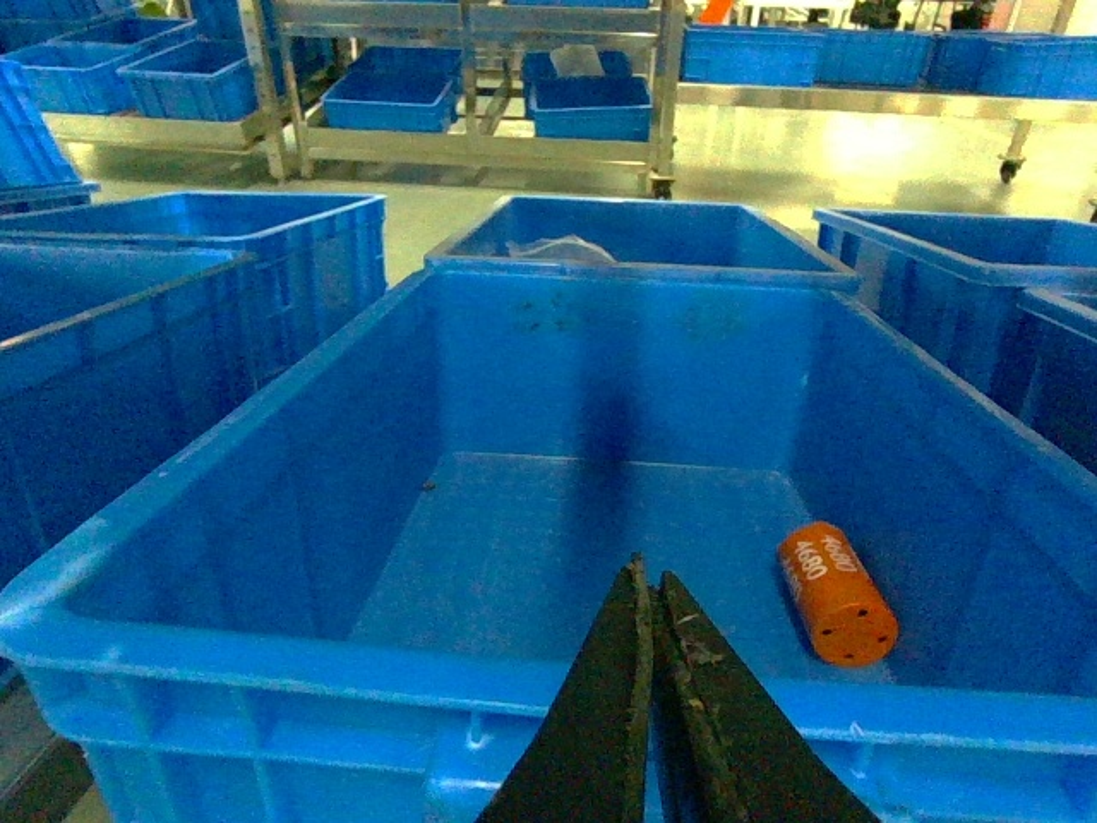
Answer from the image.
Q1. I'd like the real length of the orange cap located at (x=839, y=592), please. Answer in inches.
A1. 3.2 inches.

Q2. How wide is the orange cap located at (x=839, y=592), for grasping purposes? Answer in inches.
A2. 1.7 inches.

Q3. How far into the scene is the orange cap located at (x=839, y=592), counting from the camera? Answer in inches.
A3. 14.3 inches.

